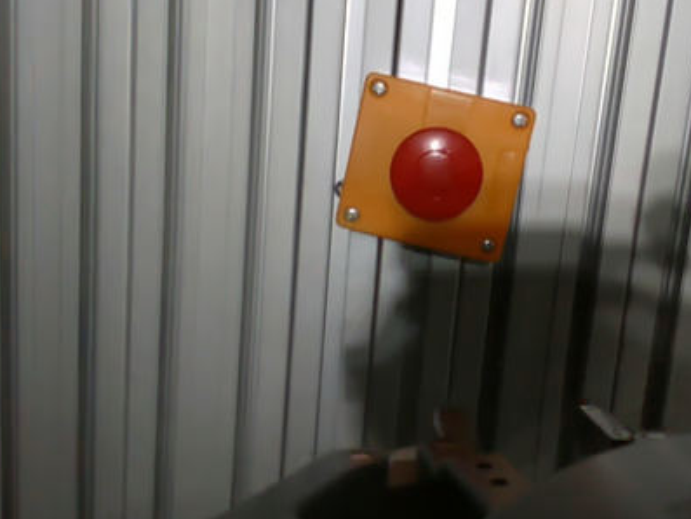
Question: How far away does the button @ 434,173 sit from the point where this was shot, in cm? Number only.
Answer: 33.2

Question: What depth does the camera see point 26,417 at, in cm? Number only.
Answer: 46.1

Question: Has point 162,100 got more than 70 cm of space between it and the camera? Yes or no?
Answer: no

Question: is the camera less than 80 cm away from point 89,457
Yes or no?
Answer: yes

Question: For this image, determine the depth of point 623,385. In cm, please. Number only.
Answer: 42.5

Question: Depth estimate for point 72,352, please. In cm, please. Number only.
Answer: 45.1

